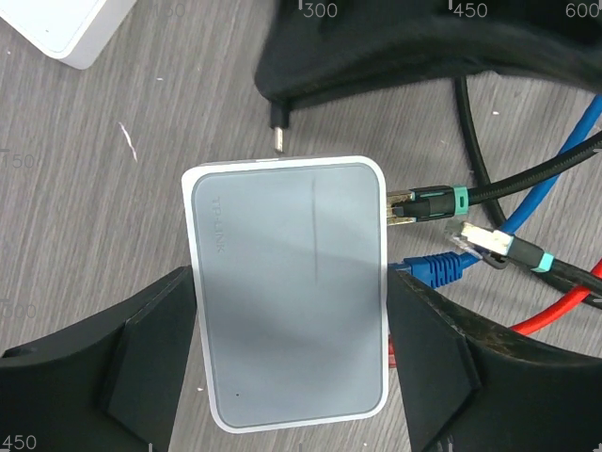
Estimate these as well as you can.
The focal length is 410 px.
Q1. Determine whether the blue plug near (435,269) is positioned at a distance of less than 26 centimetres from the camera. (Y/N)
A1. Y

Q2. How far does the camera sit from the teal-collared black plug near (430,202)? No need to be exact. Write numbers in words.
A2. fifteen centimetres

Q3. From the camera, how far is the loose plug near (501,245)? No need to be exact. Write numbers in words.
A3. sixteen centimetres

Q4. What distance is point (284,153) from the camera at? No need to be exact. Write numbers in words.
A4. twenty-four centimetres

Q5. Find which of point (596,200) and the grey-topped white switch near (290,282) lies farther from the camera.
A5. point (596,200)

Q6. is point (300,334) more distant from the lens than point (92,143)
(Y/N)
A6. N

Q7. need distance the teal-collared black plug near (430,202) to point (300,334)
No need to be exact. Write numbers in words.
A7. seven centimetres

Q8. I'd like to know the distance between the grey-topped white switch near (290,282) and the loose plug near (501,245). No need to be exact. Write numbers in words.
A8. nine centimetres

